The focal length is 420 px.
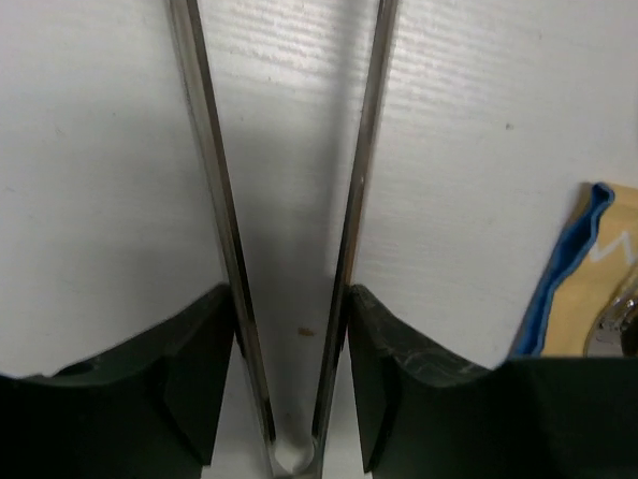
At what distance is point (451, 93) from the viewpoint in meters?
0.14

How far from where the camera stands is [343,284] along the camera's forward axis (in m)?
0.15

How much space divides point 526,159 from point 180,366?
0.425 feet

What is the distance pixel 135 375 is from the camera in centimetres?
6.8

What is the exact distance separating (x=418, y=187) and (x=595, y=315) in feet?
0.29

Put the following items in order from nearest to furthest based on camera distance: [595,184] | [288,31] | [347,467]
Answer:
[288,31] → [595,184] → [347,467]

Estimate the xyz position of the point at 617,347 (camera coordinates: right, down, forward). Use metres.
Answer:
(0.119, 0.043, 0.170)

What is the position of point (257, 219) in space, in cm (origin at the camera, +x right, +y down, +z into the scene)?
(-2.1, -0.7, 14.3)

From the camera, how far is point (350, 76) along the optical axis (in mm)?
133

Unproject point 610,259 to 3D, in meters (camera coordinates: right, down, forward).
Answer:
(0.105, 0.007, 0.153)

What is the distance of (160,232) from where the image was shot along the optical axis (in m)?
0.14

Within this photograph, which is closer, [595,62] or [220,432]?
[595,62]

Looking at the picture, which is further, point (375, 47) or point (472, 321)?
point (472, 321)

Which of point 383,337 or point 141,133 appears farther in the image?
point 141,133

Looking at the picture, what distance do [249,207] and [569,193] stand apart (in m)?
0.11

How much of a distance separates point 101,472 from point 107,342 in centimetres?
9.9

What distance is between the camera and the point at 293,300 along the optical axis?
15.3 centimetres

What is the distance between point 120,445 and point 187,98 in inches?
3.99

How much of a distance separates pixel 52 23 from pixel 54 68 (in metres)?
0.01

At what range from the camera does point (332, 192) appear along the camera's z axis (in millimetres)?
143

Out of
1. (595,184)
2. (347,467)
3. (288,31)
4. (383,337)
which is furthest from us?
(347,467)

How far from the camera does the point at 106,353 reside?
0.08m

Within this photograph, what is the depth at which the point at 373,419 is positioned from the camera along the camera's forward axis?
91mm
